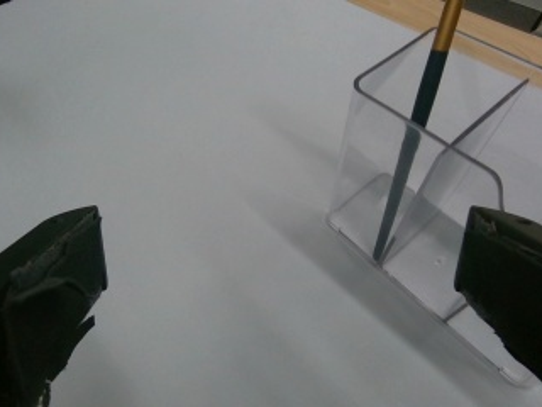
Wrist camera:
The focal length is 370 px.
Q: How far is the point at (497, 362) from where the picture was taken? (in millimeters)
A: 185 mm.
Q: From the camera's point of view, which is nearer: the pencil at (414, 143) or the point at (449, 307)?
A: The pencil at (414, 143).
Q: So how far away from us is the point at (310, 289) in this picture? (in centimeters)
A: 20.6 cm.
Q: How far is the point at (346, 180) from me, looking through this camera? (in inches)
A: 7.3 in.
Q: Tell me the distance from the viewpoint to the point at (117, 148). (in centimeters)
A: 26.7 cm.
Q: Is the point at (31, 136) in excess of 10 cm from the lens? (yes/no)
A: Yes.
